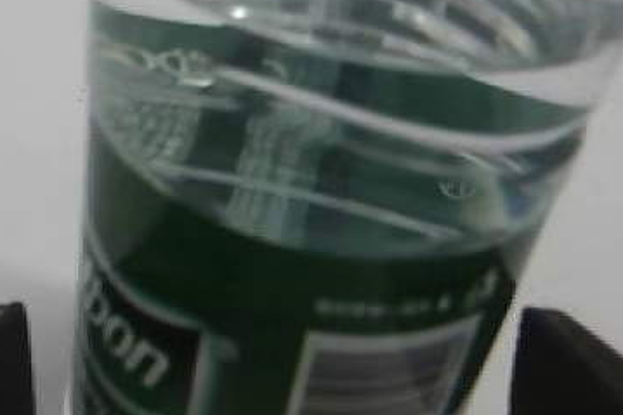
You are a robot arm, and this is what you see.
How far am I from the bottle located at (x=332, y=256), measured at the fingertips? approx. 41 mm
